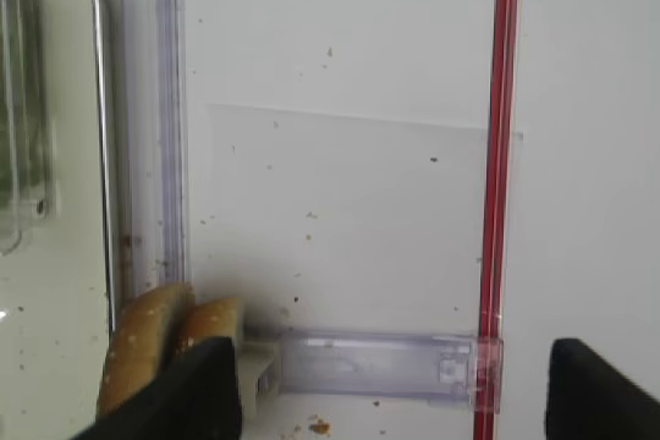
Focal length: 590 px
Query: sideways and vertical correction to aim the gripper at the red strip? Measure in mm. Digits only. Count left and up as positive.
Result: (-48, -143)
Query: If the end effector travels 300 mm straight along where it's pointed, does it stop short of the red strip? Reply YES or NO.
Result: NO
